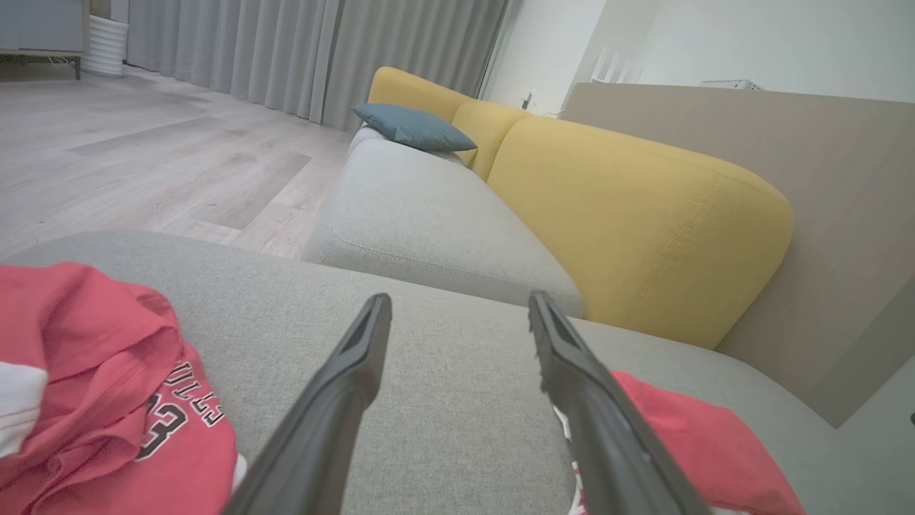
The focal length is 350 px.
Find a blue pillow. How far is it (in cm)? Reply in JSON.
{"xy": [411, 127], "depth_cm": 158.7}
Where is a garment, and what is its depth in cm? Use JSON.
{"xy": [125, 451], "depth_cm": 15.2}
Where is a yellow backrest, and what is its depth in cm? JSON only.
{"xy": [662, 224], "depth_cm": 65.6}
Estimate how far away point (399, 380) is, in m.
0.279
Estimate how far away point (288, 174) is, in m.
1.768
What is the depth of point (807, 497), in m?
0.318
